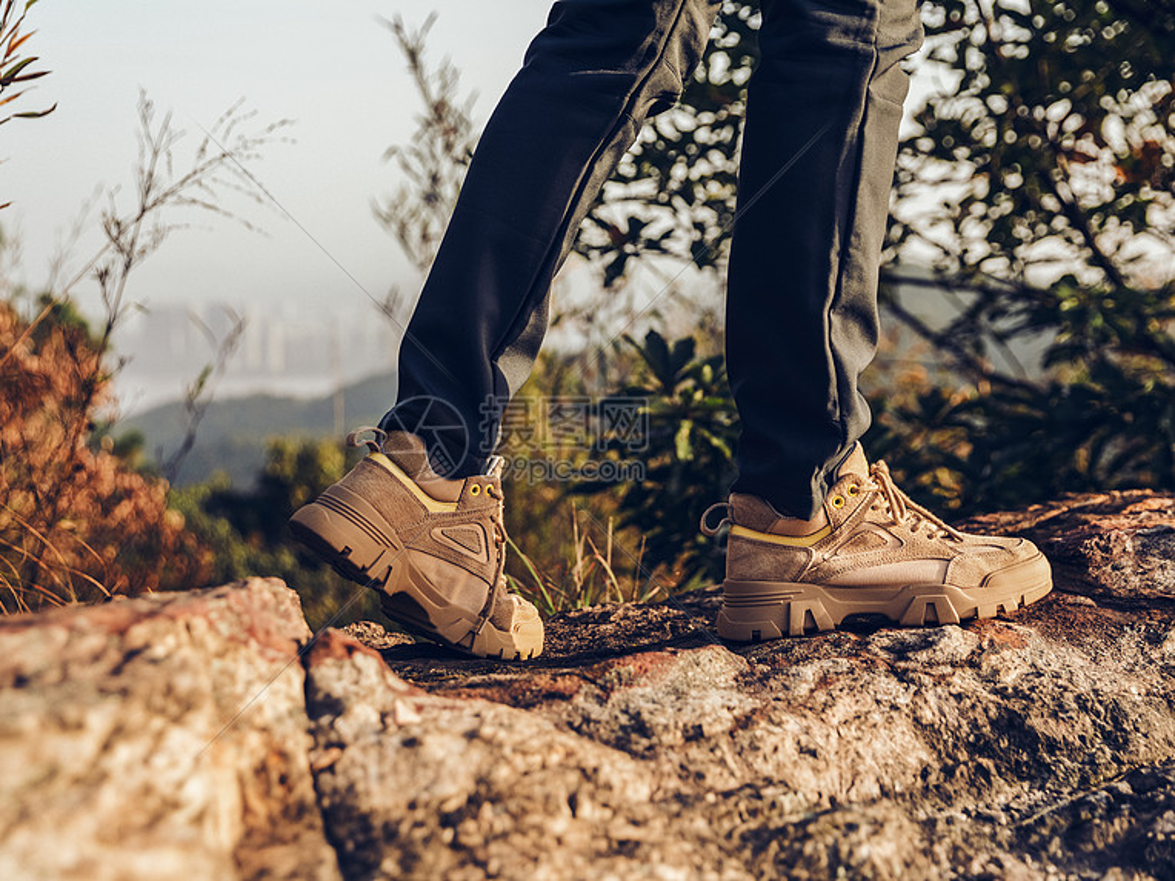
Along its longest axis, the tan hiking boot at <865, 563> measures 29 centimeters.
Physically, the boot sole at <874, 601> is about 30 centimeters in length.
